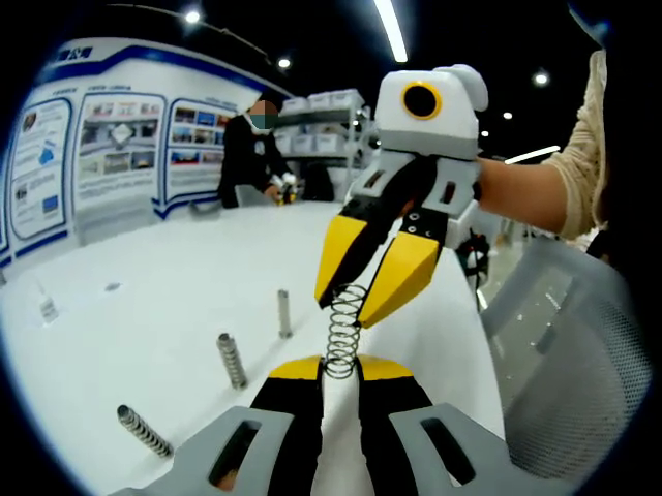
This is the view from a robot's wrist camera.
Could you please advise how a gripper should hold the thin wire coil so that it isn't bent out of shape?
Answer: Gently, with light pressure
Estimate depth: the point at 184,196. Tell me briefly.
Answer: Estimated at 1840mm.
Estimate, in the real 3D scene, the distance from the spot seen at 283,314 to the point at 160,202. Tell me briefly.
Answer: About 2191mm.
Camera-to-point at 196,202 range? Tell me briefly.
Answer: That's 1991mm.
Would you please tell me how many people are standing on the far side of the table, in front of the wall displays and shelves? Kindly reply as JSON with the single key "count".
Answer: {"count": 1}
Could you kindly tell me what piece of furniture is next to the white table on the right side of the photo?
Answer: A grey chair with a mesh-like perforated surface is next to the table.
